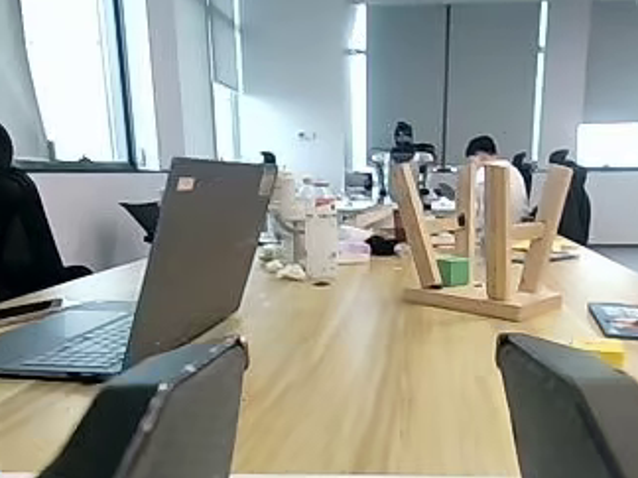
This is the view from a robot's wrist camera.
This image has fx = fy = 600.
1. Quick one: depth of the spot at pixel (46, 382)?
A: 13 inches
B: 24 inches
B
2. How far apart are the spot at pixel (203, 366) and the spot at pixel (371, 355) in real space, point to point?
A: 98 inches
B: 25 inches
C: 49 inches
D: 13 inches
B
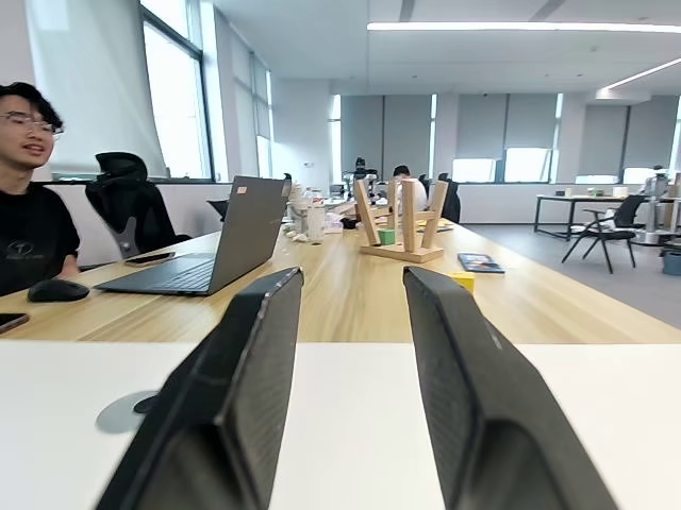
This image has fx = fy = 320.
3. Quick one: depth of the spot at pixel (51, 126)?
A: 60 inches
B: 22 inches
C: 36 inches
C
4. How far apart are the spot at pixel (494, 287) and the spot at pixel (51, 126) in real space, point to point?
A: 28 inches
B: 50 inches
B
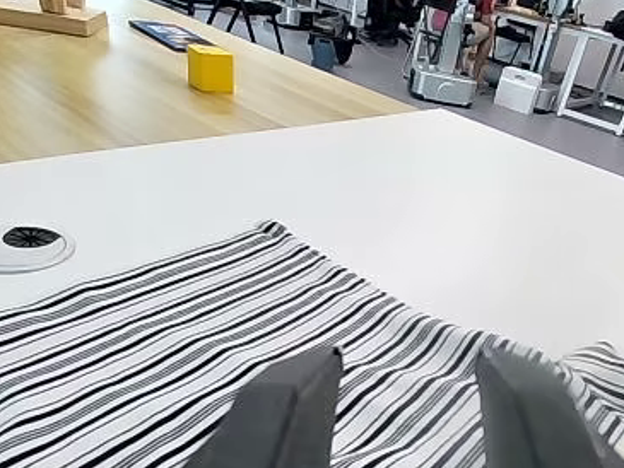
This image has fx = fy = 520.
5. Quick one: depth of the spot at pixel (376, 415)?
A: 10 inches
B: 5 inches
A
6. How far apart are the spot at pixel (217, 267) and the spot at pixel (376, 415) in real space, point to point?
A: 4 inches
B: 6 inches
B
